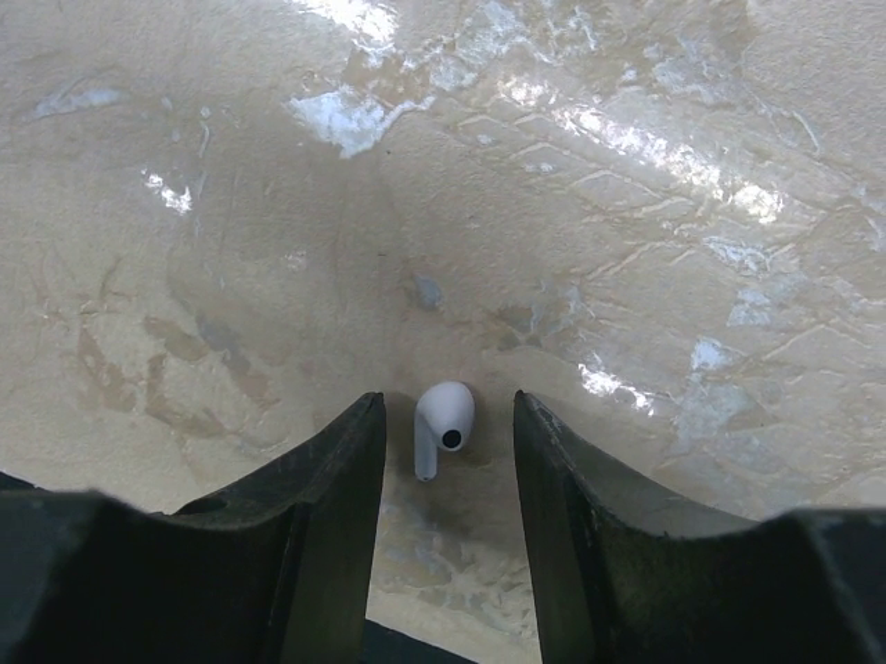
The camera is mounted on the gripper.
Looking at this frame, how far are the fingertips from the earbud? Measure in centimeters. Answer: ~0.3cm.
